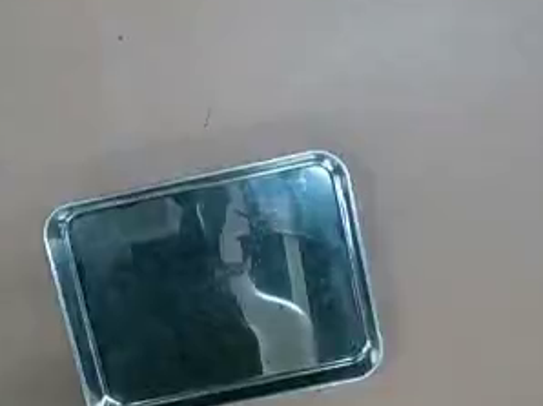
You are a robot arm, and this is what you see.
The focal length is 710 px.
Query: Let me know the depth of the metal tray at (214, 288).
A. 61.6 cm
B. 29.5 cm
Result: A. 61.6 cm
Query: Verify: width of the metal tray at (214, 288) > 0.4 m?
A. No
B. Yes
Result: A. No
